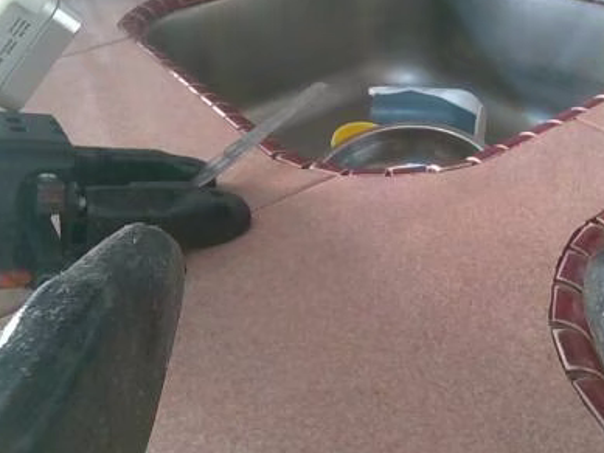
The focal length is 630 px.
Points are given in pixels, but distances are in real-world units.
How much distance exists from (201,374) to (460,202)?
0.428 ft

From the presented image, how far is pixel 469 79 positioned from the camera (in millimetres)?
629

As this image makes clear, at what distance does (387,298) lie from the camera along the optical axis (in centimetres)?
22.6

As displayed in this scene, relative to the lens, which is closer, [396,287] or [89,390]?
[89,390]

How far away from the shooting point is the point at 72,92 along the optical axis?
428 mm

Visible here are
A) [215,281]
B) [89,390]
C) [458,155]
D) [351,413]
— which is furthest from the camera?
[458,155]

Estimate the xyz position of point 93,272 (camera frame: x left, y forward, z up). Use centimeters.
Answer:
(2.6, 7.9, -0.6)

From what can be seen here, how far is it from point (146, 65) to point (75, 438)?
419 mm

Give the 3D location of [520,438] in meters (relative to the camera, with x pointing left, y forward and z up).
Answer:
(-0.062, 0.173, -0.060)

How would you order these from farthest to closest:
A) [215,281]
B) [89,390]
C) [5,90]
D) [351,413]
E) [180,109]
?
[180,109]
[215,281]
[5,90]
[351,413]
[89,390]

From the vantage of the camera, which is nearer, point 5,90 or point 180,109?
point 5,90

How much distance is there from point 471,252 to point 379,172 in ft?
0.239

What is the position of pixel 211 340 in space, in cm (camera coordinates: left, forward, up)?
(3.2, 22.4, -4.0)

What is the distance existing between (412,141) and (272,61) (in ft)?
0.838

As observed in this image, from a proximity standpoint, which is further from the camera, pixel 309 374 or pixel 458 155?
pixel 458 155

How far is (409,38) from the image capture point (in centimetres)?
67.1

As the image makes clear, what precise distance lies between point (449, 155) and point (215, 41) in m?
0.288

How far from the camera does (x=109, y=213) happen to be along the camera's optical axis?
235 millimetres

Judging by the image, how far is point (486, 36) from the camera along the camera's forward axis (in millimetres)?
591

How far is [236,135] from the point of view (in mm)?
346

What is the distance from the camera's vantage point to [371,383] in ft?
0.646

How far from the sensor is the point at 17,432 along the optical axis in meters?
0.056
